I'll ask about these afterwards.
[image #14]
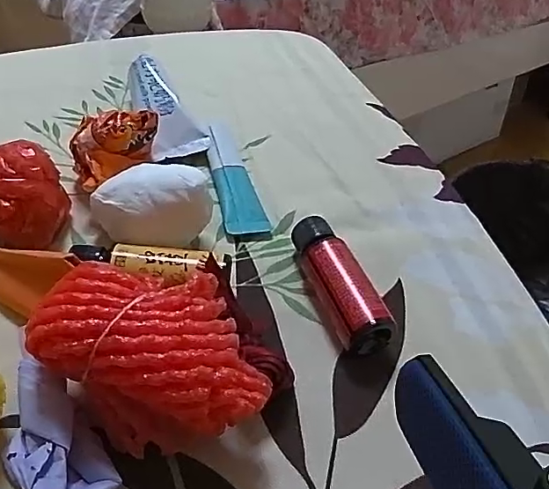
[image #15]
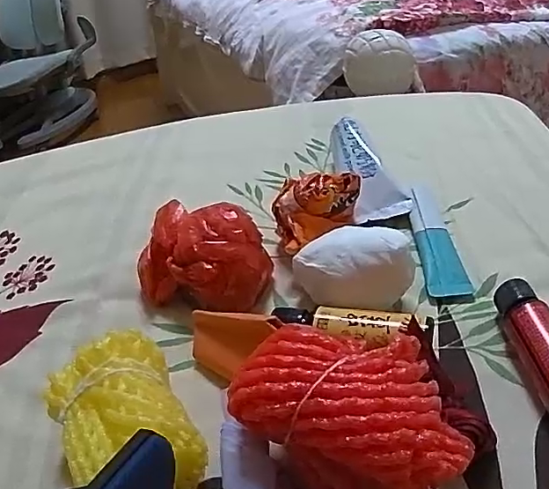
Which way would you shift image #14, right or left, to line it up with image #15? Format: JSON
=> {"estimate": "right"}
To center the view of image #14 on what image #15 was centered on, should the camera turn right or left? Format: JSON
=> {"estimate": "left"}
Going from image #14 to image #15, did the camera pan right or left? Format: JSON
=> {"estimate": "left"}
